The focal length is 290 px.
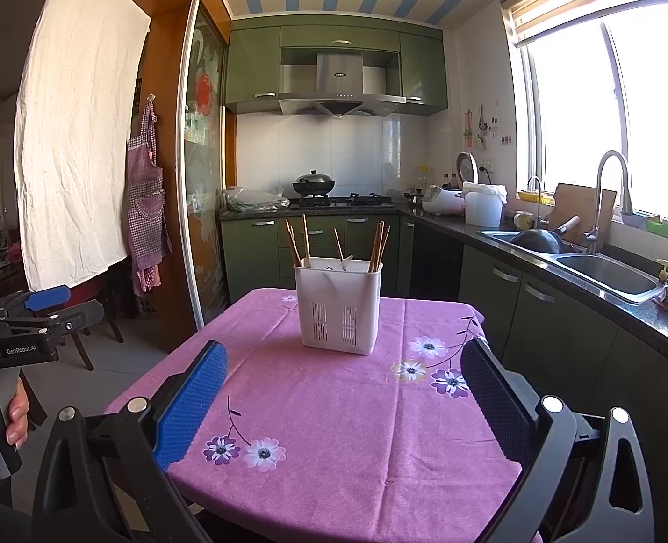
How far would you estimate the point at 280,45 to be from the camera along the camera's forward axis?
1671 mm

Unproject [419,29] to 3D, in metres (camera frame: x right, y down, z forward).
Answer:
(0.695, -2.009, 1.682)

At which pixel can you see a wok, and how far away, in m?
[315, 186], 2.076 m

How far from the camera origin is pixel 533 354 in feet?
2.350

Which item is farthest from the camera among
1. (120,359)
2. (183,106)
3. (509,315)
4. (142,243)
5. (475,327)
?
(120,359)

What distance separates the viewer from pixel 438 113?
213.2cm

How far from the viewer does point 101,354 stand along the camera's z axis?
149.3 cm

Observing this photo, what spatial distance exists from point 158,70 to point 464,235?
1.806 metres

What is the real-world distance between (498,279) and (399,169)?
1818 millimetres

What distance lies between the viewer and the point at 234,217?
191.3cm

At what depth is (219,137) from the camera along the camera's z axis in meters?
1.881

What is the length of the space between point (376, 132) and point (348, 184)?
0.556 meters

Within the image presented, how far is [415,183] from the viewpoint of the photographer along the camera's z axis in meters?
2.488

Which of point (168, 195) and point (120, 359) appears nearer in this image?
point (168, 195)

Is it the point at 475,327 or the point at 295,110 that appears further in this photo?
the point at 295,110

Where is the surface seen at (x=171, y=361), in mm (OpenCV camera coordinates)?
(-305, 170, 461)

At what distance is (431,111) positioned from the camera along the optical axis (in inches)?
82.82

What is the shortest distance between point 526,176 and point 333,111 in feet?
5.000

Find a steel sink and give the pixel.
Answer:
(605, 275)
